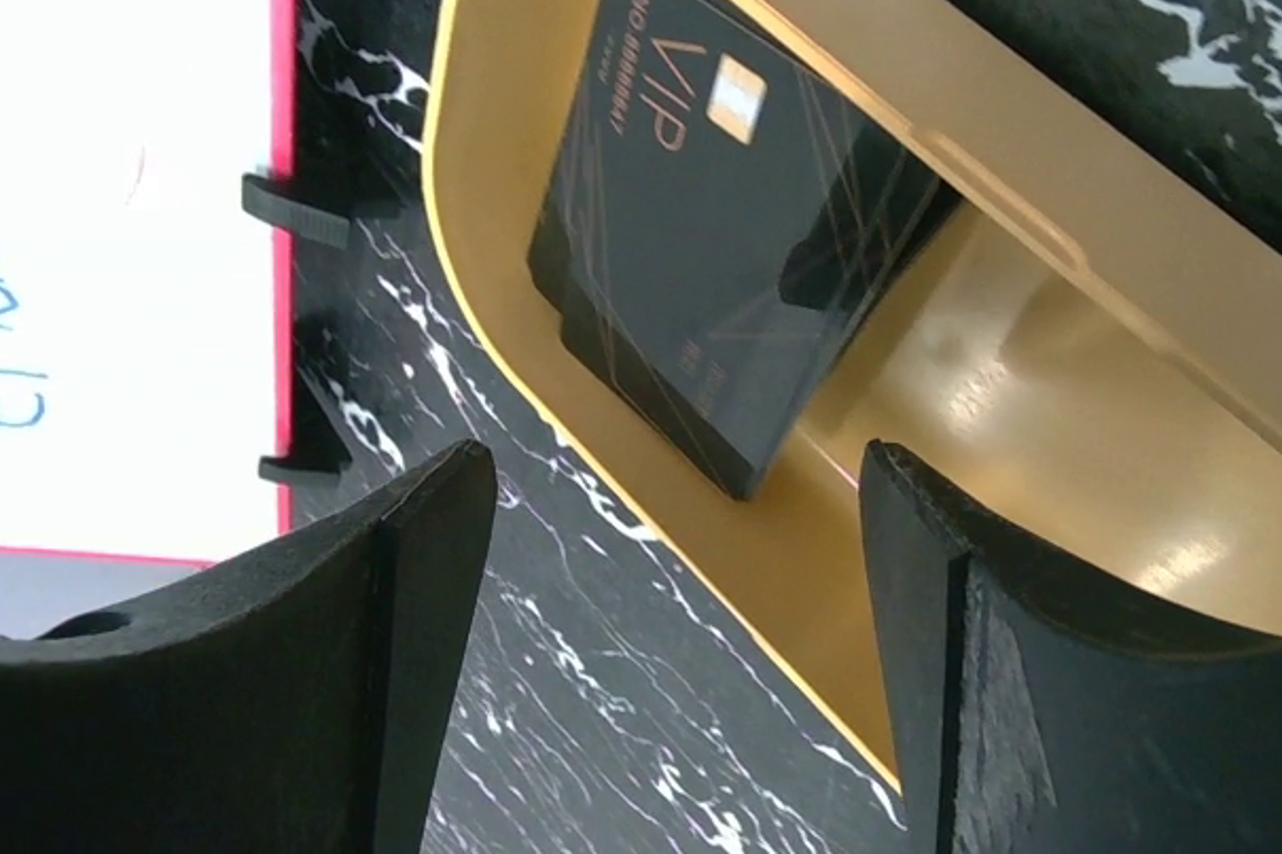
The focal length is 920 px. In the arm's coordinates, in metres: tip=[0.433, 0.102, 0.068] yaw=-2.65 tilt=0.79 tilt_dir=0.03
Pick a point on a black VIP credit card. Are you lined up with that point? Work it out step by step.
Black VIP credit card: at (740, 206)
Spot straight below the gripper: (761, 402)
Error right in the image ≈ -0.006 m
Error up in the image ≈ 0.036 m
Image right, in the arm's axes = (cos(yaw), sin(yaw)) = (cos(-2.65), sin(-2.65)) = (-0.882, -0.472)
Image up, in the arm's axes = (-sin(yaw), cos(yaw)) = (0.472, -0.882)
Move = error right · image right + error up · image up = -0.006 · (-0.882, -0.472) + 0.036 · (0.472, -0.882) = (0.022, -0.029) m
Target = tip + move = (0.433, 0.102) + (0.022, -0.029) = (0.455, 0.073) m
Length of the move = √(0.022² + (-0.029)²) = 0.036 m
Lined up (within 0.02 m)? 0.036 ≥ 0.02, so no
